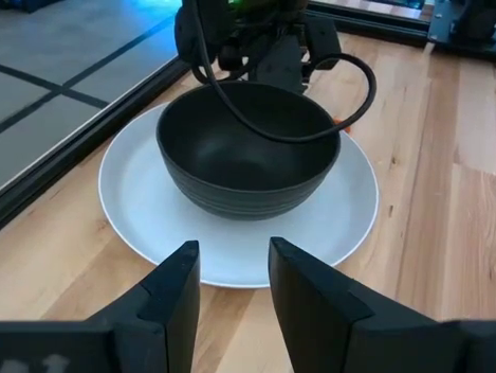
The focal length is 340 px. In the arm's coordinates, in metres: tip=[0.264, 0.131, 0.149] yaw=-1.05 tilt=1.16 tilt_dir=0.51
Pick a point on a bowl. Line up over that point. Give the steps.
Bowl: pixel (245, 149)
Going straight down, the gripper lands: below the picture
Offset right in the picture: about 0.035 m
Offset up in the picture: about 0.213 m
Picture right, in the arm's axes = (cos(yaw), sin(yaw)) = (cos(-1.05), sin(-1.05)) = (0.498, -0.867)
Picture up, in the arm's axes = (-sin(yaw), cos(yaw)) = (0.867, 0.498)
Move = offset right * picture right + offset up * picture up = 0.035 * (0.498, -0.867) + 0.213 * (0.867, 0.498) = (0.202, 0.076) m
Goal = tip + move = (0.264, 0.131) + (0.202, 0.076) = (0.466, 0.207) m
Distance to move = sqrt(0.202^2 + 0.076^2) = 0.216 m
Lined up before moving (within 0.02 m)? 0.216 >= 0.02, so no
